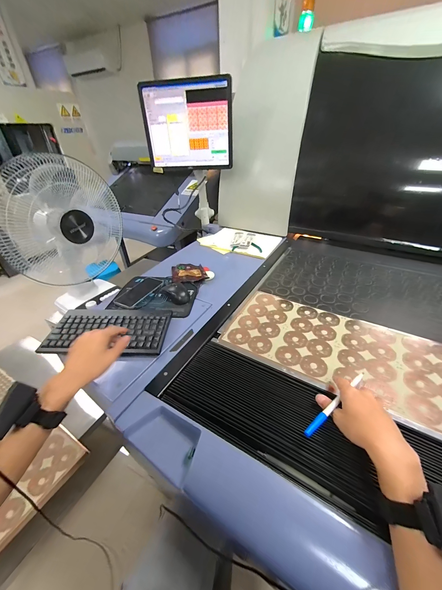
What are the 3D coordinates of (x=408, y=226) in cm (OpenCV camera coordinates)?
(134.4, -48.6, 165.6)

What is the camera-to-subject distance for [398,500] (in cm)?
26.8

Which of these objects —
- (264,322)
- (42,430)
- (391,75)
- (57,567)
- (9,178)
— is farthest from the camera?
(391,75)

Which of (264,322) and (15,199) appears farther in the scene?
(15,199)

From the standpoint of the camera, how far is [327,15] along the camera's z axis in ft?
4.279

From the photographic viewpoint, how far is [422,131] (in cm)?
145.8

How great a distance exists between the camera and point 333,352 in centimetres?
53.7

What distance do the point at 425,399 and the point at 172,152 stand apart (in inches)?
46.13

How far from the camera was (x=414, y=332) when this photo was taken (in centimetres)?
59.4

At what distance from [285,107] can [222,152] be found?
0.282m

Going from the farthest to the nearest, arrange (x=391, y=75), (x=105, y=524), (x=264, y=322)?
1. (x=391, y=75)
2. (x=105, y=524)
3. (x=264, y=322)

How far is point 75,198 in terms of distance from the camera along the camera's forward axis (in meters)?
0.934

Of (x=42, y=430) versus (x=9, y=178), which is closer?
(x=42, y=430)

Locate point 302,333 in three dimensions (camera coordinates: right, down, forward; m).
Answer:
(0.209, 0.098, 0.591)

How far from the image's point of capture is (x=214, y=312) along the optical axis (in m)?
0.669

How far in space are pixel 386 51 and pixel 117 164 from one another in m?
2.146

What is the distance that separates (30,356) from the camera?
3.305 ft

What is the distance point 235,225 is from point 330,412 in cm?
99.2

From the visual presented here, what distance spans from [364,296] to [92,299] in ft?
3.662

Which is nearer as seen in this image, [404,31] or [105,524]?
[404,31]

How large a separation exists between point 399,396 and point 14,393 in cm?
64.7

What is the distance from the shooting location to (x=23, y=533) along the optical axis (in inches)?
25.09

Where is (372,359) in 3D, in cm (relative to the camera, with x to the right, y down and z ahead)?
(33.9, 14.3, 51.9)
